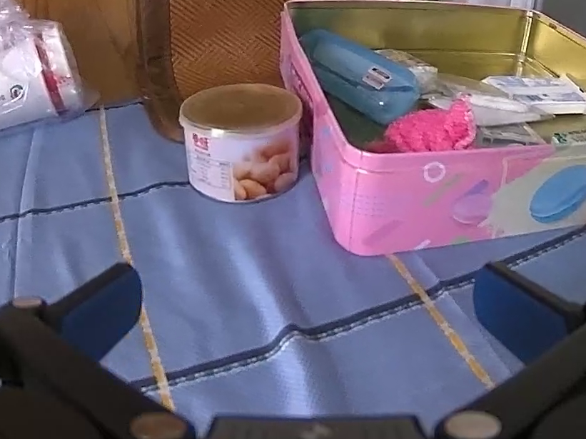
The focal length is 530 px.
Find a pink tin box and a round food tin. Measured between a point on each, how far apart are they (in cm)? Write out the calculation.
Pink tin box: pixel (481, 204), depth ~ 30.9 cm
Round food tin: pixel (242, 143), depth ~ 33.8 cm
Offset across the image ~ 15.2 cm
Depth offset = 33.8 - 30.9 = 2.9 cm
Total distance = sqrt(offset across the image**2 + depth offset**2) = sqrt(15.2**2 + 2.9**2) = 15.5 cm
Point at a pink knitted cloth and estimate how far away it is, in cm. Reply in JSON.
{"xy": [427, 131], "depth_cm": 34.9}
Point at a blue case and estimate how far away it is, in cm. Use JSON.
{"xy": [363, 76], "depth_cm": 45.0}
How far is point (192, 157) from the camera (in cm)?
35.8
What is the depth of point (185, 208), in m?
0.350
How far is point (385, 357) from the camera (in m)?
0.249
